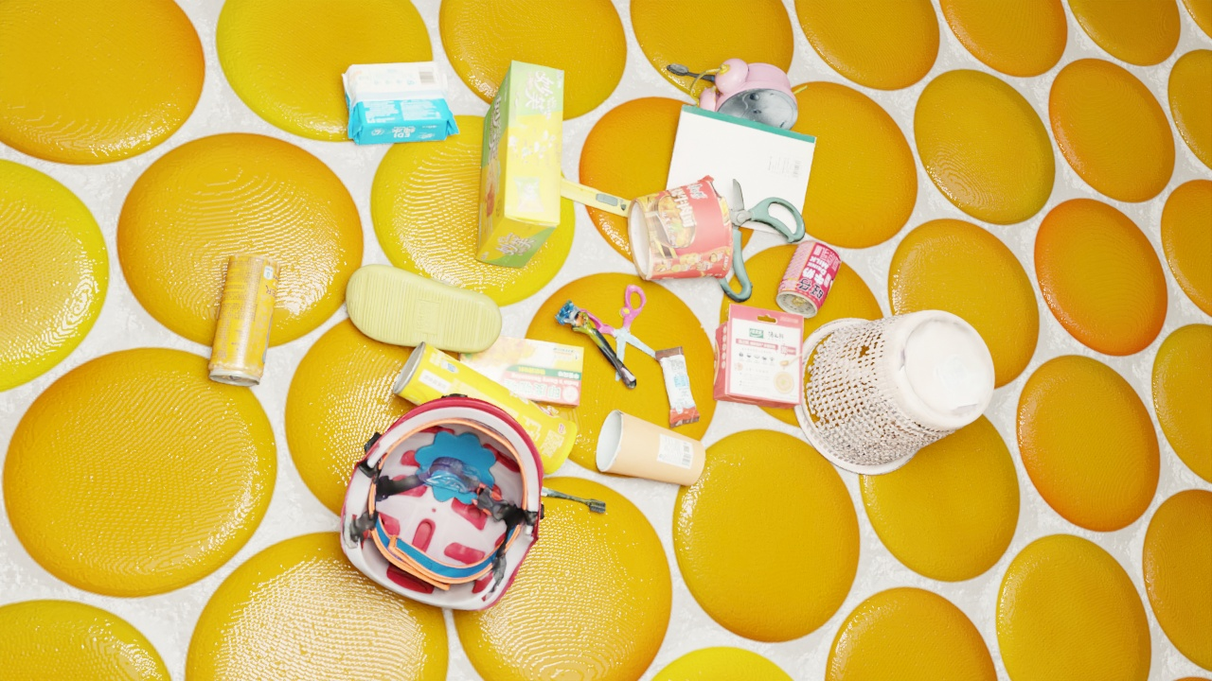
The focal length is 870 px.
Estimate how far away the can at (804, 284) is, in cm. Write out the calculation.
Edge pixels: (823, 243), (791, 313)
True size ≈ 10.8 cm
Size in the image = √((823 − 791)² + (313 − 243)²) = 77 px
Distance = focal length × true size ÷ size in the image = 870 × 10.8 ÷ 77 = 122.0 cm
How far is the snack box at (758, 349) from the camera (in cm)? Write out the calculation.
Edge pixels: (760, 308), (760, 405)
True size ≈ 13.3 cm
Size in the image = 405 − 308 = 97 px
Distance = focal length × true size ÷ size in the image = 870 × 13.3 ÷ 97 = 119.3 cm
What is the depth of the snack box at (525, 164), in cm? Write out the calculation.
Edge pixels: (527, 63), (517, 267)
True size ≈ 25.6 cm
Size in the image = √((527 − 517)² + (267 − 63)²) = 204 px
Distance = focal length × true size ÷ size in the image = 870 × 25.6 ÷ 204 = 109.2 cm
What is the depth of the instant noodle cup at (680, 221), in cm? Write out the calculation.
Edge pixels: (628, 227), (732, 227)
True size ≈ 13.8 cm
Size in the image = 732 − 628 = 104 px
Distance = focal length × true size ÷ size in the image = 870 × 13.8 ÷ 104 = 115.4 cm
